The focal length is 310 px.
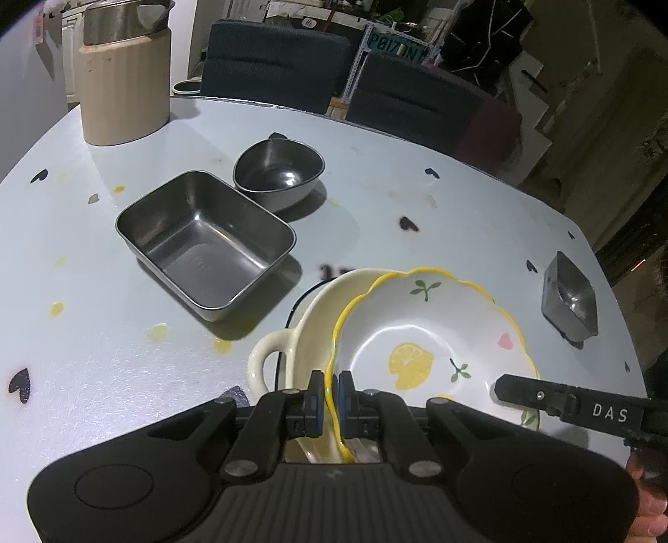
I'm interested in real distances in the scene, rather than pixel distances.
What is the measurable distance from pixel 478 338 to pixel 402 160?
35.6cm

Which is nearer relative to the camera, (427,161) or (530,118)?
(427,161)

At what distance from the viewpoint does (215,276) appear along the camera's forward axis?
25.9cm

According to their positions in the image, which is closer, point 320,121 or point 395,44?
point 320,121

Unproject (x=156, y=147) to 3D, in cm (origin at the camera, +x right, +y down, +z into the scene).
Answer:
(-23.5, -21.2, 32.9)

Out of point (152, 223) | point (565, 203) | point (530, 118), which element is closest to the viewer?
point (152, 223)

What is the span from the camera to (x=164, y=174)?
1.005 ft

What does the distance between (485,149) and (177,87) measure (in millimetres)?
1976

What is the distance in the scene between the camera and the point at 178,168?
1.044 feet

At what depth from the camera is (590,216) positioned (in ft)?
6.19

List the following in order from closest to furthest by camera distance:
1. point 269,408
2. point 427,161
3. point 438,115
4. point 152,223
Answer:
point 269,408
point 152,223
point 427,161
point 438,115

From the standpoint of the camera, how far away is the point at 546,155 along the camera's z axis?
186.7cm

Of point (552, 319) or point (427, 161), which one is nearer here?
point (552, 319)

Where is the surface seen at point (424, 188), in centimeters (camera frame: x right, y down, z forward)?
(13.7, -17.9, 43.6)

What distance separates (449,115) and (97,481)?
39.73 inches

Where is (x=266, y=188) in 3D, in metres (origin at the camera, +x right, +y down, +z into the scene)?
(-0.075, -0.134, 0.332)

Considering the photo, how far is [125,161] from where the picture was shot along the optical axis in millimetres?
303

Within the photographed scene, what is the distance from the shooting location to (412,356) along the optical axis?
0.22m

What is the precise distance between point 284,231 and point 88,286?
18.6cm

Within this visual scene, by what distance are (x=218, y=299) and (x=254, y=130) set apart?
0.30m

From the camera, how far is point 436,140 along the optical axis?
83.0 cm

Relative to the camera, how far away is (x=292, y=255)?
296 millimetres

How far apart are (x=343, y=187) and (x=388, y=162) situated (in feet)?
0.41
